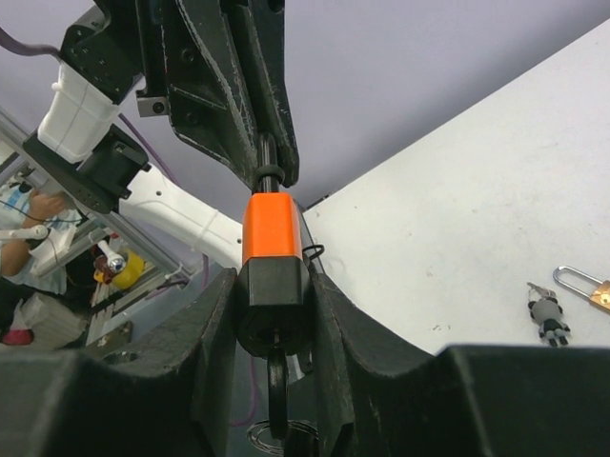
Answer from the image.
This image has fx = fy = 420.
Question: the depth at pixel (524, 75) in cm? No need to be exact. Just the number.
Answer: 75

Question: the depth at the brass padlock at pixel (594, 290) in cm? No need to be exact. Just the number.
Answer: 46

Question: the depth at pixel (241, 385) in cm? No need to be exact. Just the number.
Answer: 62

Question: the depth at pixel (459, 106) in cm? No need to be exact. Just the number.
Answer: 82

